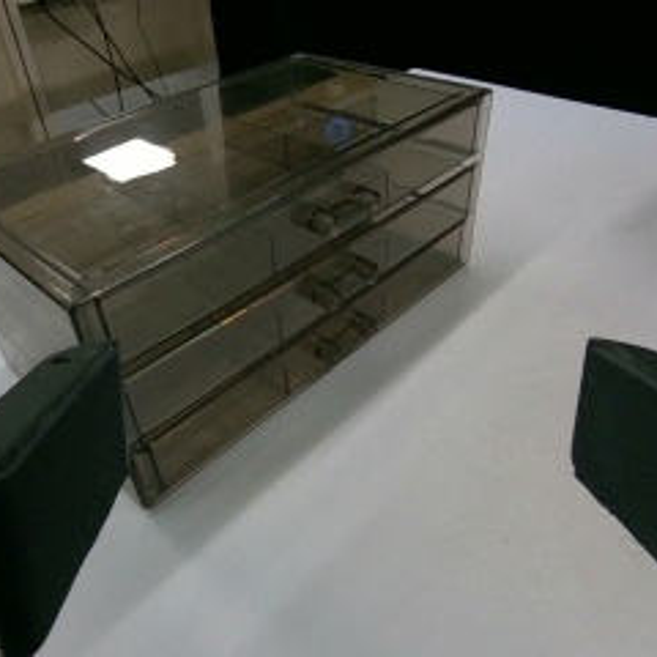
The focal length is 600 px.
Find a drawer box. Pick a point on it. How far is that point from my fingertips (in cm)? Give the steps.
Where the fingertips would meet: pixel (351, 368), depth ~ 11.4 cm
Drawer box: pixel (234, 261), depth ~ 21.9 cm
Ahead = object depth - fingertip depth = 21.9 - 11.4 = 10.5 cm
Right of the fingertips ~ -3.4 cm
Down from the fingertips ~ -3.2 cm
Total distance = sqrt(ahead**2 + right**2 + down**2) = sqrt(10.5**2 + (-3.4)**2 + (-3.2)**2) = 11.5 cm
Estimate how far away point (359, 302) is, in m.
0.291
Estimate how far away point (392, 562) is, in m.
0.217
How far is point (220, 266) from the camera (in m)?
0.215
